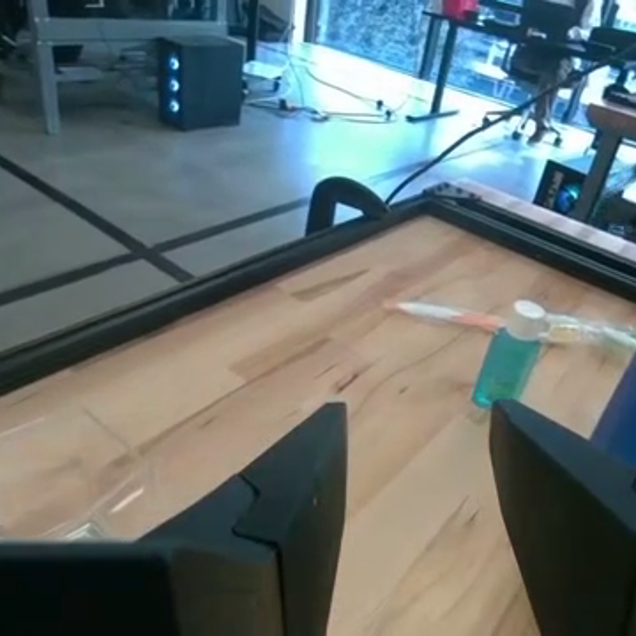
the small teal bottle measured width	3.3 centimeters.
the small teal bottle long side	8.8 centimeters.
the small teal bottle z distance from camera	40.5 centimeters.
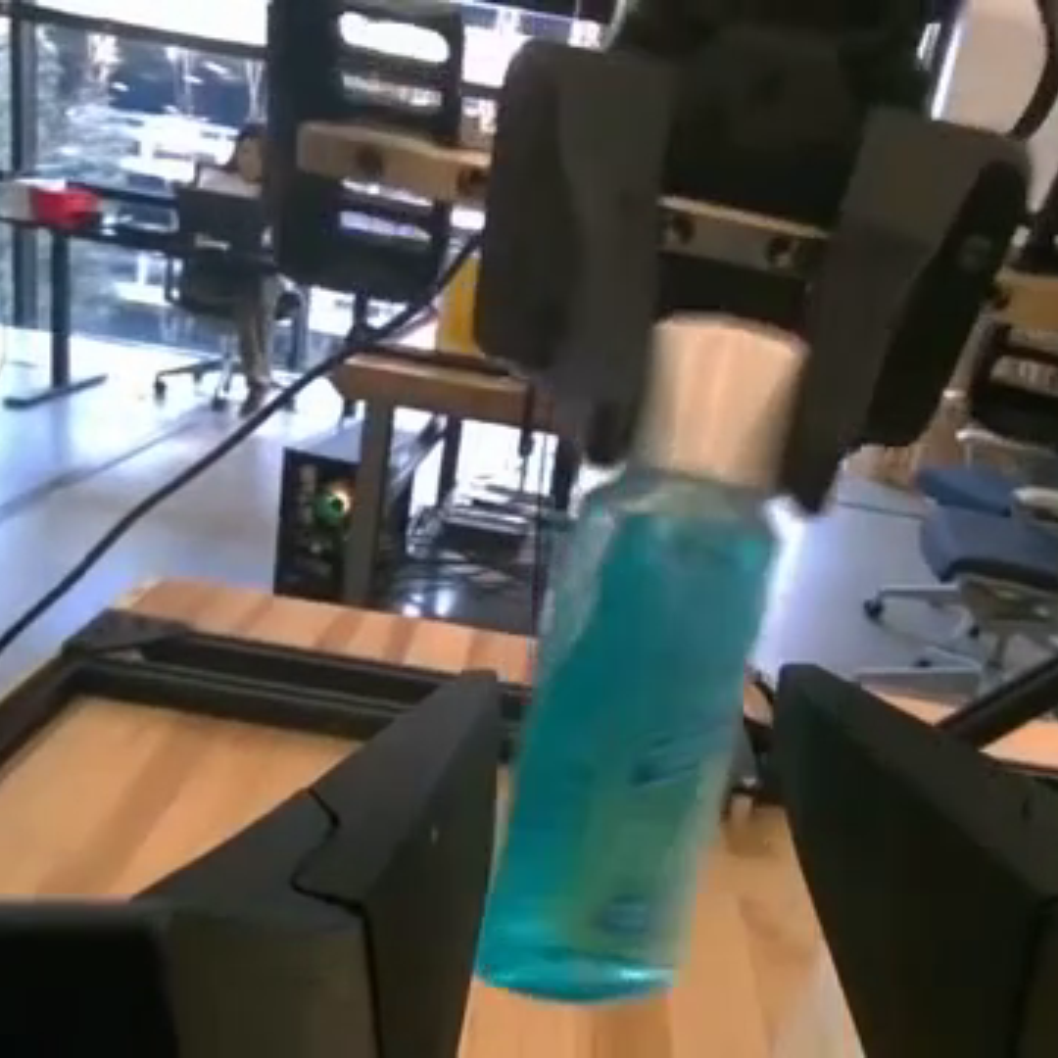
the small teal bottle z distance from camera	11.4 centimeters.
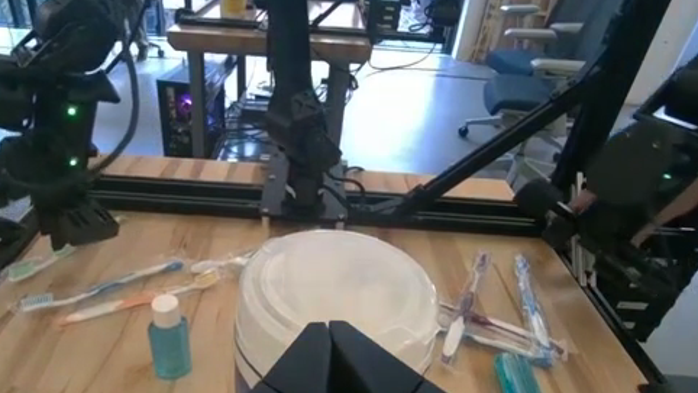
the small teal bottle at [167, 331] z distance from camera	40.7 centimeters.
